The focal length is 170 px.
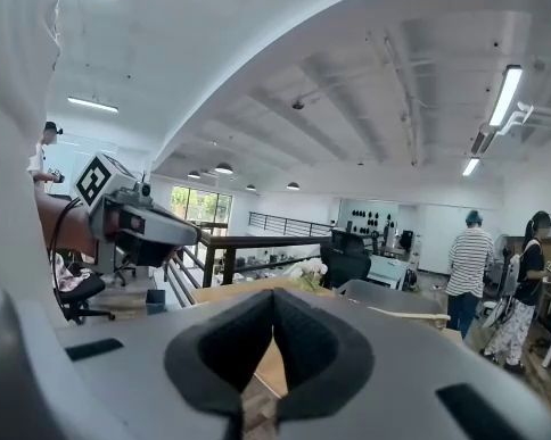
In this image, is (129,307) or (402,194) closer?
(129,307)

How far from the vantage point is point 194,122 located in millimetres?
1737

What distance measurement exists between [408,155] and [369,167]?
150.1cm

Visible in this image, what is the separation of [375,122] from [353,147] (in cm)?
154.4

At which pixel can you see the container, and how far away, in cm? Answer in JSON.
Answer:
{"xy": [394, 299], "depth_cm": 58.8}

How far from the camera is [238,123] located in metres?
4.12

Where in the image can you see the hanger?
[422,315]

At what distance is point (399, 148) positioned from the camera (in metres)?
4.03

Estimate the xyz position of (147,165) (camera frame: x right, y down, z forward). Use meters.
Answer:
(-3.636, -1.494, 4.043)

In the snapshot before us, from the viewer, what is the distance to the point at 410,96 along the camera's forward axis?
1.95 metres

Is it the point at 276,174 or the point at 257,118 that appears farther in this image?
the point at 276,174

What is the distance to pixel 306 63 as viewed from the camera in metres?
2.09

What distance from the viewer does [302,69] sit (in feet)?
7.02

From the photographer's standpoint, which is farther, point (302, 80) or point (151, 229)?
point (302, 80)

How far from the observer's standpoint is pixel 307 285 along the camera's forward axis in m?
0.75

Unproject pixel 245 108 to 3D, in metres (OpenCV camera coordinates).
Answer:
(-0.713, -2.620, 3.535)

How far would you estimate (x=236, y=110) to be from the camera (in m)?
3.66

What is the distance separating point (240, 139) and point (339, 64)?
3541 millimetres

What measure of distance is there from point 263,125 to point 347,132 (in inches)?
90.37
